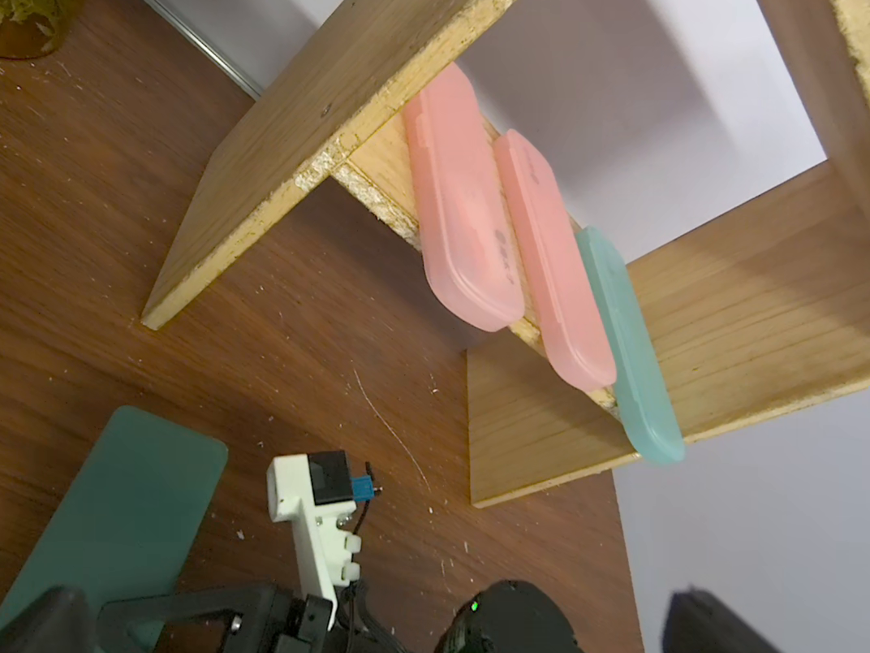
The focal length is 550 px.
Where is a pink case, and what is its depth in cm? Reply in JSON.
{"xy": [575, 342], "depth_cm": 37.0}
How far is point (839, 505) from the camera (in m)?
0.70
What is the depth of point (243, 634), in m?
0.25
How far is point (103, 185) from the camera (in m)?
0.43
